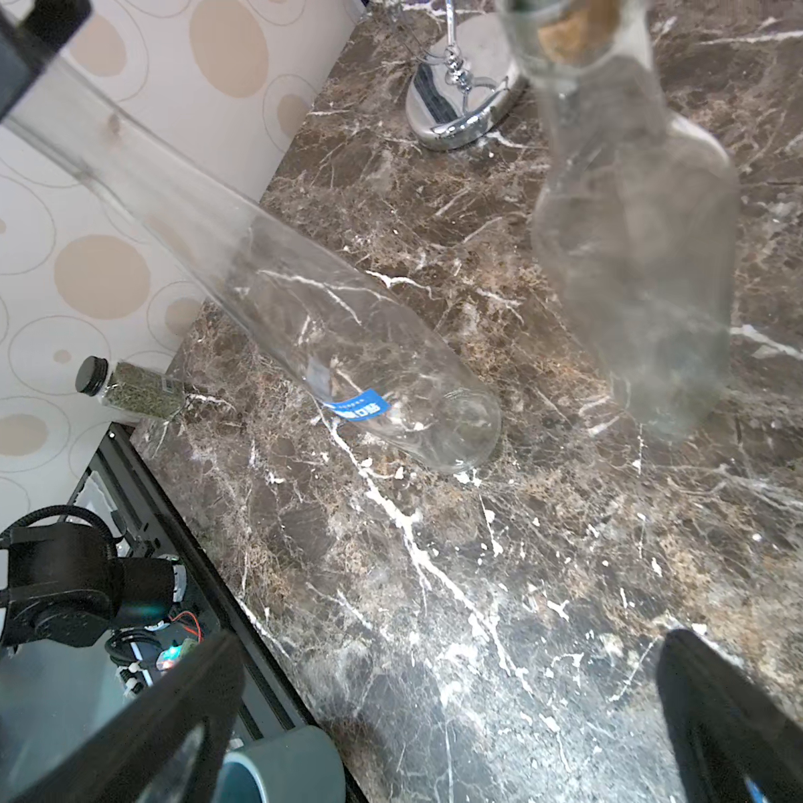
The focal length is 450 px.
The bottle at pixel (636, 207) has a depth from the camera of 125 mm.
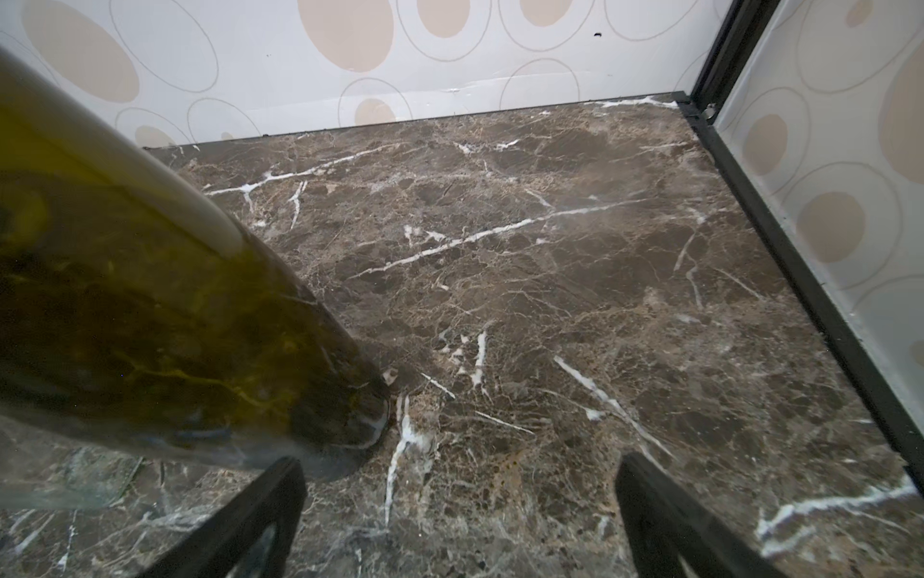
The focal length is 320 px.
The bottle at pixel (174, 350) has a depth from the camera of 86 mm.
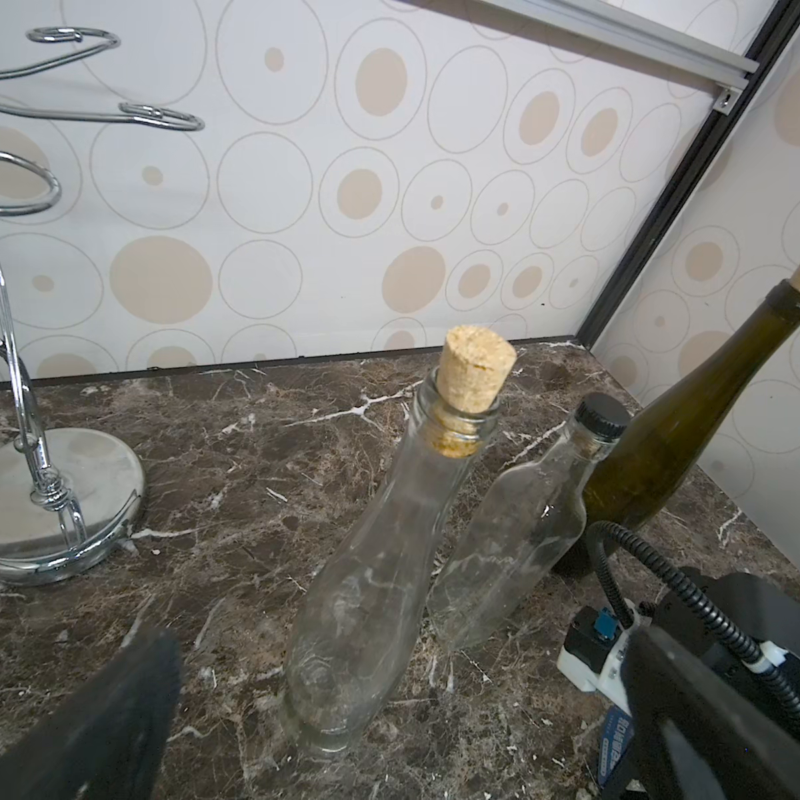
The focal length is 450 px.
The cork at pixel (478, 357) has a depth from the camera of 133 mm.
